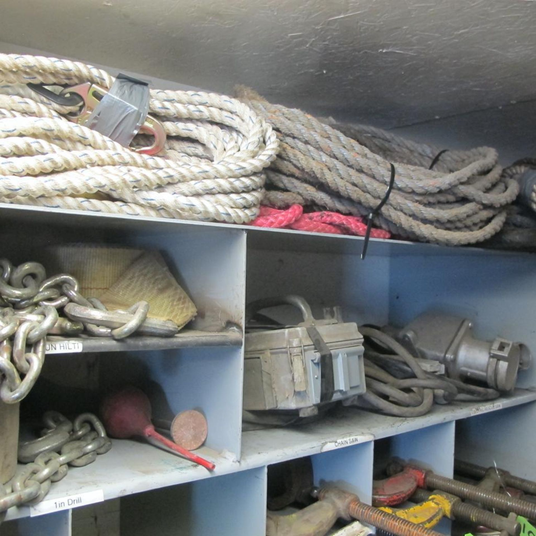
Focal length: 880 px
* **the black zip tie @ <377, 211> depth estimate:** 1.72 m
* **distance camera to pixel <531, 238>:** 1.96 m
* **direct distance the red handle tool @ <138, 421>–the black zip tie @ <377, 211>:** 0.61 m
* **the gray tool box @ <301, 361> / pixel <531, 238> distance:** 0.69 m
* **3D dist pixel <364, 20> to pixel <401, 451>:** 0.96 m
* **the gray tool box @ <301, 361> camera depth:** 1.60 m
* **the red handle tool @ <138, 421> z distance from camera:** 1.58 m
